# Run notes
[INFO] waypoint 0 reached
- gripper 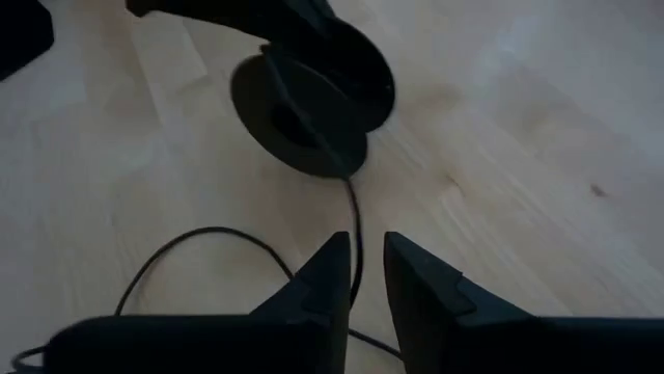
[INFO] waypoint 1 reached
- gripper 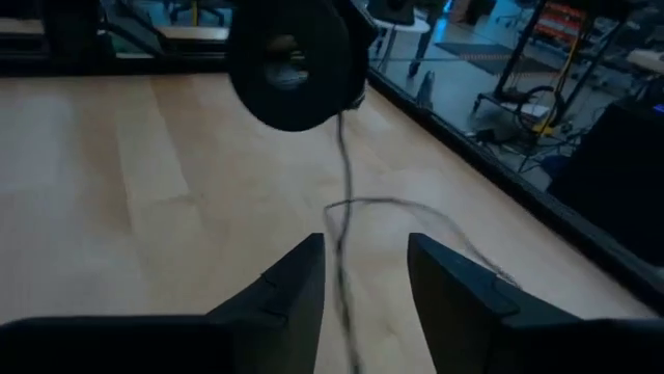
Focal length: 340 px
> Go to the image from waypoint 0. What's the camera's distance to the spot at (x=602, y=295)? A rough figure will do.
Roughly 141 mm.
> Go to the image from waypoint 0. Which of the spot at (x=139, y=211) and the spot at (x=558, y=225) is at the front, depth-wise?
The spot at (x=558, y=225).
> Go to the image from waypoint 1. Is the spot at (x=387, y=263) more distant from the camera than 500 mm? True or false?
False.
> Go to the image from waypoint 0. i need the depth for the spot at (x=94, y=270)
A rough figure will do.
Roughly 178 mm.
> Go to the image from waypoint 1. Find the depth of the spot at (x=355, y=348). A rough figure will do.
Roughly 202 mm.
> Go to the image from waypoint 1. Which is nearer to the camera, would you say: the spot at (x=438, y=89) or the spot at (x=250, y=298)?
The spot at (x=250, y=298).
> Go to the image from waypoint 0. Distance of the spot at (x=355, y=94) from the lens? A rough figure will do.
Roughly 157 mm.
